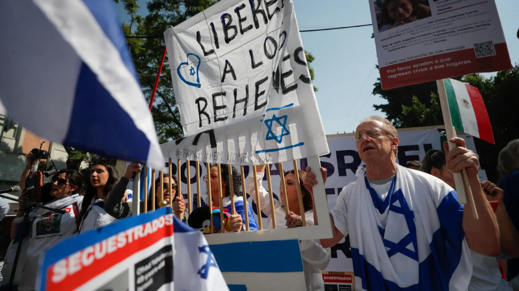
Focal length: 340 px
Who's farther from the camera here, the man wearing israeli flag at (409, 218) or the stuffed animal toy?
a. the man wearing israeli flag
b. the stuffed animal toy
b
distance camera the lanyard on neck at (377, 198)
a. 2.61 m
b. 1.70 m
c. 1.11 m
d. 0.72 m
b
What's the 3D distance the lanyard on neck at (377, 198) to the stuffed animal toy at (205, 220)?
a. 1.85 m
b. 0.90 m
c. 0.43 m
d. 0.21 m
b
